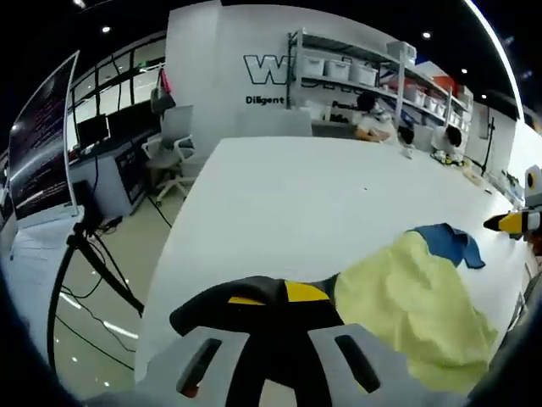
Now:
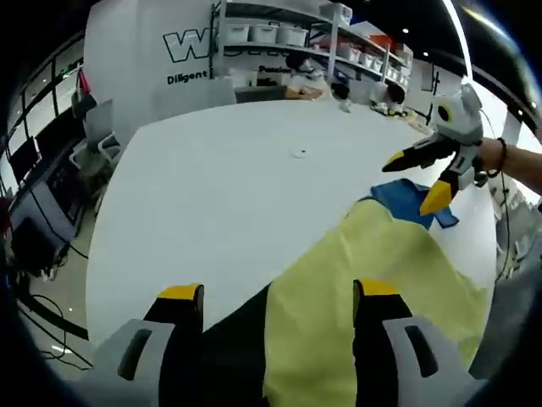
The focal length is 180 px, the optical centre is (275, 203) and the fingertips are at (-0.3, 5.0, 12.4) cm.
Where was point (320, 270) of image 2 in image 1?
[368, 273]
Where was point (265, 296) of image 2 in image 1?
[334, 282]
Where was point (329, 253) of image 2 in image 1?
[380, 264]
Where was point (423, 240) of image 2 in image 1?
[450, 275]
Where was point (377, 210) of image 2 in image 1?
[419, 242]
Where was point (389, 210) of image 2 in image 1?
[427, 245]
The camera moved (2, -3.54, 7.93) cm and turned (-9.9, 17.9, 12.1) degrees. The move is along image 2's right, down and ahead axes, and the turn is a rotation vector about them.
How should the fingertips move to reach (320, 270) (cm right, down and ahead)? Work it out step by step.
Same point in image 1: (368, 273)
Lens distortion: too large to triangulate
Depth by eye ≈ 18.6 cm
Right of the camera ≈ 5.0 cm
Down from the camera ≈ 7.4 cm
From the fingertips = (right, down, depth) - fingertips = (5.0, 7.4, 18.6) - (-0.3, 5.0, 12.4) = (5.3, 2.4, 6.2) cm
Would the fingertips close on that exact spot? no
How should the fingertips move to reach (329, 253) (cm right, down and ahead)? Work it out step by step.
Same point in image 1: (380, 264)
Lens distortion: too large to triangulate
Depth by eye ≈ 20.7 cm
Right of the camera ≈ 6.7 cm
Down from the camera ≈ 6.1 cm
From the fingertips = (right, down, depth) - fingertips = (6.7, 6.1, 20.7) - (-0.3, 5.0, 12.4) = (7.0, 1.1, 8.3) cm
Would the fingertips close on that exact spot? no
